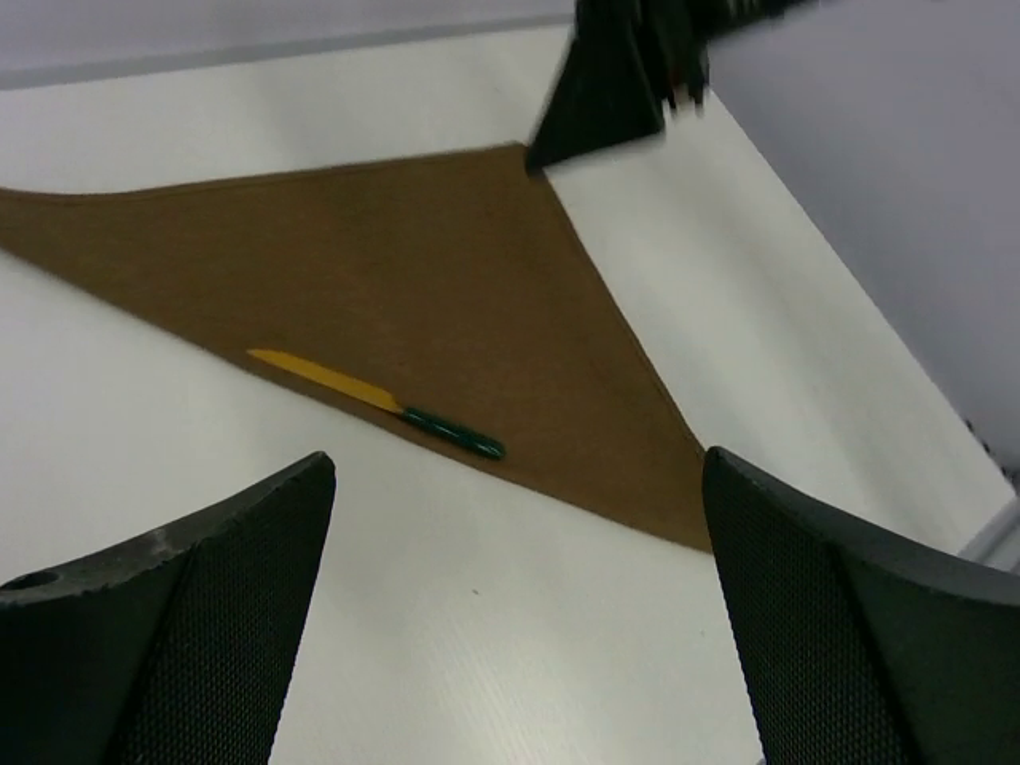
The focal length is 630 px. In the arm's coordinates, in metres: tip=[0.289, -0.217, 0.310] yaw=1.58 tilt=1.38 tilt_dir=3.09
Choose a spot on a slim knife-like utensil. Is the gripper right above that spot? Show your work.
Slim knife-like utensil: at (303, 367)
Going straight down, the gripper lands at: (373, 620)
Error right in the picture ≈ -0.068 m
Error up in the picture ≈ 0.168 m
Picture right, in the arm's axes = (cos(yaw), sin(yaw)) = (cos(1.58), sin(1.58)) = (-0.009, 1.000)
Picture up, in the arm's axes = (-sin(yaw), cos(yaw)) = (-1.000, -0.009)
Move = error right × picture right + error up × picture up = -0.068 × (-0.009, 1.000) + 0.168 × (-1.000, -0.009) = (-0.167, -0.070) m
New position = tip + move = (0.289, -0.217) + (-0.167, -0.070) = (0.122, -0.287) m
Distance to move = √((-0.167)² + (-0.070)²) = 0.181 m
Lined up (within 0.02 m)? 0.181 ≥ 0.02, so no
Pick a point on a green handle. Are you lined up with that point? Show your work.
Green handle: at (423, 421)
Going straight down, the gripper lands at: (373, 620)
Error right in the picture ≈ 0.020 m
Error up in the picture ≈ 0.137 m
Picture right, in the arm's axes = (cos(yaw), sin(yaw)) = (cos(1.58), sin(1.58)) = (-0.009, 1.000)
Picture up, in the arm's axes = (-sin(yaw), cos(yaw)) = (-1.000, -0.009)
Move = error right × picture right + error up × picture up = 0.020 × (-0.009, 1.000) + 0.137 × (-1.000, -0.009) = (-0.137, 0.019) m
New position = tip + move = (0.289, -0.217) + (-0.137, 0.019) = (0.152, -0.198) m
Distance to move = √((-0.137)² + 0.019²) = 0.138 m
Lined up (within 0.02 m)? 0.138 ≥ 0.02, so no
